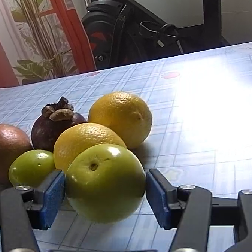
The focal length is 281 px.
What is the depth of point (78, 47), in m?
1.258
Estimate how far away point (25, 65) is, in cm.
111.2
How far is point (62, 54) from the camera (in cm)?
121.3
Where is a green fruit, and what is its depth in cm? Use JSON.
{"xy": [104, 183], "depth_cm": 12.8}
